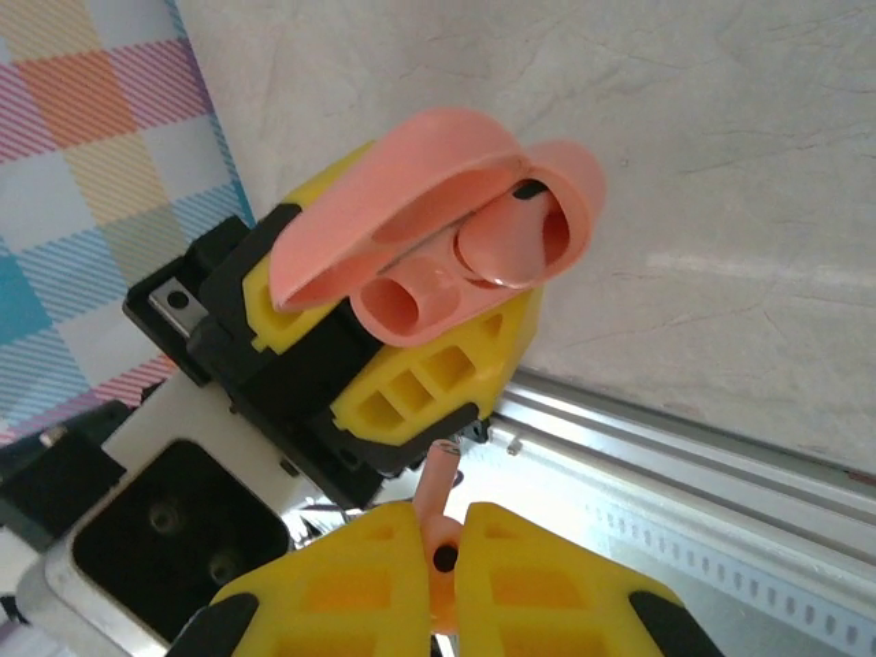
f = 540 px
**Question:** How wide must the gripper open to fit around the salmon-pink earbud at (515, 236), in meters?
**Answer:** Roughly 0.019 m.

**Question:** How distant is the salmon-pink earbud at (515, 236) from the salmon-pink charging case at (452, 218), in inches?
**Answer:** Roughly 0.5 in.

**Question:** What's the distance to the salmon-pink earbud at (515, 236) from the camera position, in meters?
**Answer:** Roughly 0.092 m.

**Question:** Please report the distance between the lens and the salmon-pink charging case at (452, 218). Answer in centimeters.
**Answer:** Roughly 9.8 cm.

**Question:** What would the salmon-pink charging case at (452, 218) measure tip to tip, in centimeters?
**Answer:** Roughly 6.6 cm.

